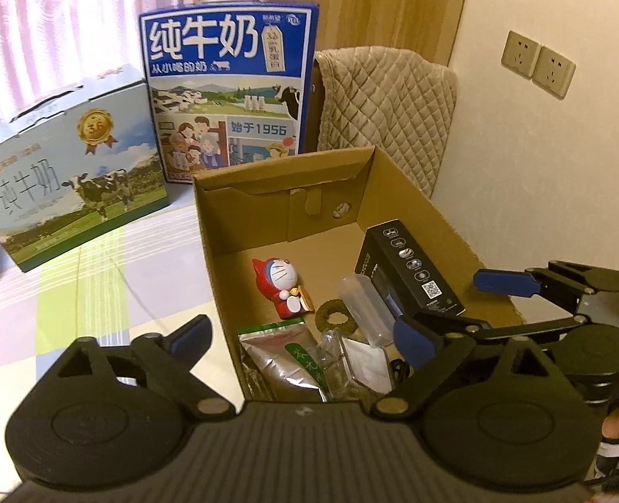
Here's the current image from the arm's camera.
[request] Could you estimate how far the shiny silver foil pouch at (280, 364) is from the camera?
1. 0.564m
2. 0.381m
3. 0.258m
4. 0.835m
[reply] 3
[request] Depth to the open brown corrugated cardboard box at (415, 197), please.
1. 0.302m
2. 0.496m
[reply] 1
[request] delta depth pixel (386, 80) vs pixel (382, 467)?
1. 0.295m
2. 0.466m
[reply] 2
